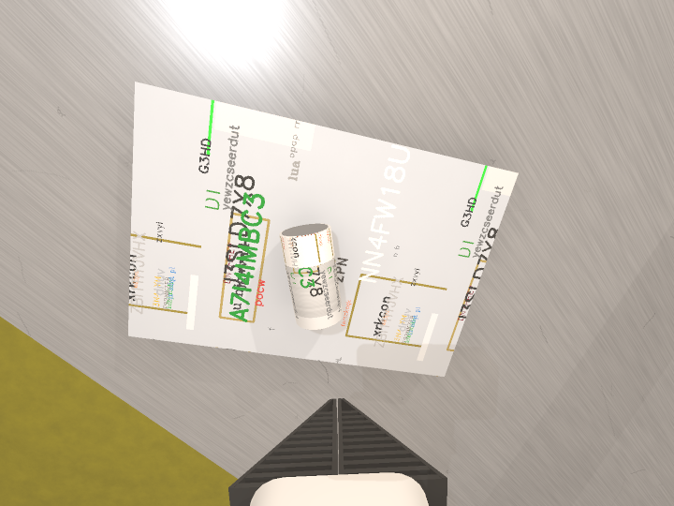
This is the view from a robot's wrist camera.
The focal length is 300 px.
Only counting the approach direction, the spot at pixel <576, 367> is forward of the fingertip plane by 0.08 m.
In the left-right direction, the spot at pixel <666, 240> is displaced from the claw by 0.23 m right.
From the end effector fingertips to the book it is 0.12 m.
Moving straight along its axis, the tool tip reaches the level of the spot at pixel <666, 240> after 0.07 m.
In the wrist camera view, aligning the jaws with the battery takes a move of 0.01 m left and 0.07 m up.
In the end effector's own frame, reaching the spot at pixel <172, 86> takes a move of 0.09 m left, 0.16 m up and 0.03 m forward.
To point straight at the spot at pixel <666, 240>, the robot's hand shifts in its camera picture up.
